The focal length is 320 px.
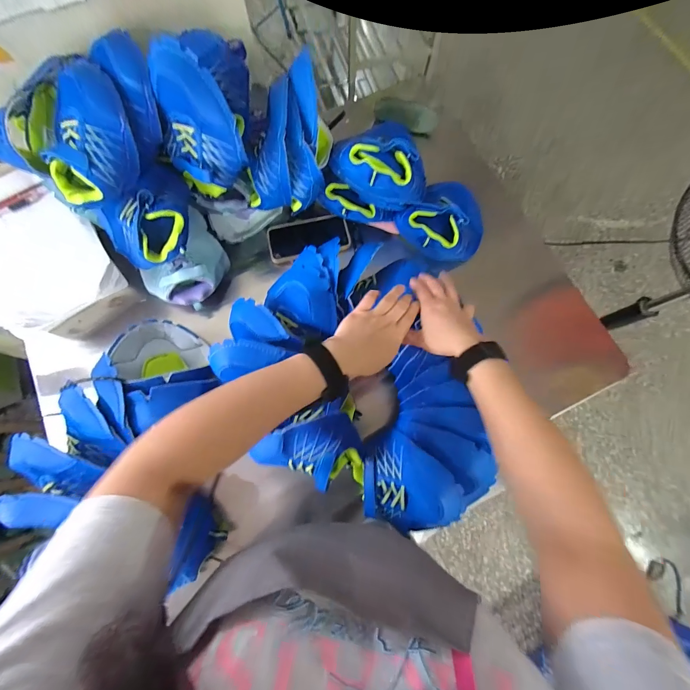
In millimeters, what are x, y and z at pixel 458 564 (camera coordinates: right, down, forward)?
(420, 810, 1185)

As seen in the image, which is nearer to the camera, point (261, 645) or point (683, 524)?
point (261, 645)

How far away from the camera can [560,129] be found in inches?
68.26

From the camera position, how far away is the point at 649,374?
1.337 meters

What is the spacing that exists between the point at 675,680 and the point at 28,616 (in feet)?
1.180

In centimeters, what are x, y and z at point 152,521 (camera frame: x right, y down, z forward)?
(-13.7, 12.6, 22.8)

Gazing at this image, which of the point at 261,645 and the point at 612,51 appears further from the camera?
the point at 612,51

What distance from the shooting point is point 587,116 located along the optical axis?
1695 mm

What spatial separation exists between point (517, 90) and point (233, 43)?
181.8 centimetres

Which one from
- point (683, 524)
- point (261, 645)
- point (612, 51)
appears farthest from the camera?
point (612, 51)

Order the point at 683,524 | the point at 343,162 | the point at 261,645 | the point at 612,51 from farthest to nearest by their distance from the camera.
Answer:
the point at 612,51, the point at 683,524, the point at 343,162, the point at 261,645

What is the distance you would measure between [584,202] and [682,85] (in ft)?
2.386

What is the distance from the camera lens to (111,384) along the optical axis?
46.3 centimetres

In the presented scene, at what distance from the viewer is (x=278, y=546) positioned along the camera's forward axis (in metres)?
0.236

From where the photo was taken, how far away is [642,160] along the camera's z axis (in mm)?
1643

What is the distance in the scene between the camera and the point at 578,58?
1.593 metres

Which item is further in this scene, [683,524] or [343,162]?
[683,524]

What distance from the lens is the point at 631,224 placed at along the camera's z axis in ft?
4.949

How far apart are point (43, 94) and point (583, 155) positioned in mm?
2177

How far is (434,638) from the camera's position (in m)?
0.188

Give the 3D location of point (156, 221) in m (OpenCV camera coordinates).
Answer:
(-0.298, -0.196, 0.508)

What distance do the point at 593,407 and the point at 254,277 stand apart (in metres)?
1.398

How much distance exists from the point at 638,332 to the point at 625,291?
20.3cm
